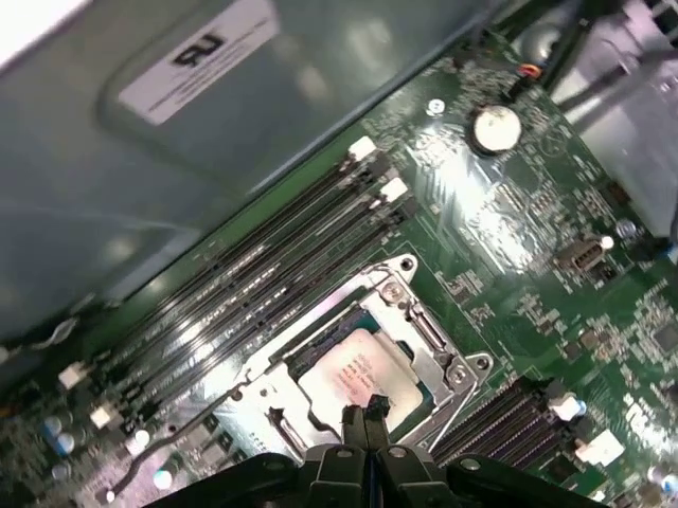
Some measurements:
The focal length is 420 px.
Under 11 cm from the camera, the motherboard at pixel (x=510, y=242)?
no
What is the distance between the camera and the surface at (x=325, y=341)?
18.1 cm
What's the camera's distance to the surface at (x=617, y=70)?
20.1 cm
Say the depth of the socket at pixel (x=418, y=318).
18.1 cm
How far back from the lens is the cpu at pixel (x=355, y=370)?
17.9 cm
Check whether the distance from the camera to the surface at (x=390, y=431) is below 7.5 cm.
no
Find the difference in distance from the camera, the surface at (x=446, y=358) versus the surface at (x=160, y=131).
9.7 cm
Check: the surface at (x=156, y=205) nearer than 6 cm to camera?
no
